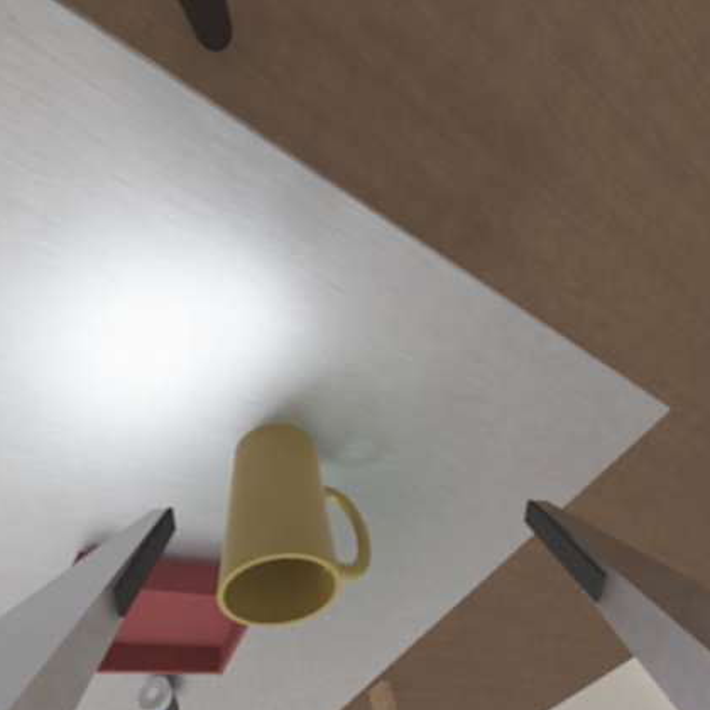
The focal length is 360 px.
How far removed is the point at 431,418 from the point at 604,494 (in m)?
2.26

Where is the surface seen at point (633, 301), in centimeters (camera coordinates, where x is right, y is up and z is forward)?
(105.2, 18.6, 147.0)

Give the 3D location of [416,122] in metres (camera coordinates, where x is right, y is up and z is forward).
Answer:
(0.158, 0.618, 1.053)

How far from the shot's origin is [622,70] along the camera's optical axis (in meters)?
1.12

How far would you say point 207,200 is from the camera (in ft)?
0.63

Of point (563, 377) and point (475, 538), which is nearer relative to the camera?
point (563, 377)

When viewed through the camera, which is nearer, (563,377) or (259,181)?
(259,181)

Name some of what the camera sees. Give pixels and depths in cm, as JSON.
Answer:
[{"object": "mug", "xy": [283, 528], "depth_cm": 17.4}, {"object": "battery", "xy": [158, 704], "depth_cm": 34.0}, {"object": "tray", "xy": [174, 624], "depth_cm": 32.7}]

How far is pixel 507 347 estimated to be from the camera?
0.901ft

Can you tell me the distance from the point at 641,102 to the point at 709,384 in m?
1.34

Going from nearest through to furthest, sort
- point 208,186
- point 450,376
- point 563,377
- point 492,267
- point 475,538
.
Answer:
point 208,186 → point 450,376 → point 563,377 → point 475,538 → point 492,267

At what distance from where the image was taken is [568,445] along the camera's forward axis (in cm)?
33.6

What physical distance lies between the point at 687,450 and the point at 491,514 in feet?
7.54

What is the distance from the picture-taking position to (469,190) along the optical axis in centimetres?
115.8

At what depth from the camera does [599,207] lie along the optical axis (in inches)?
50.26

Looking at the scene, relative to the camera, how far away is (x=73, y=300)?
19.5 cm

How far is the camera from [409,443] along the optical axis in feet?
0.96

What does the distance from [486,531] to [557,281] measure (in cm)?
122.4
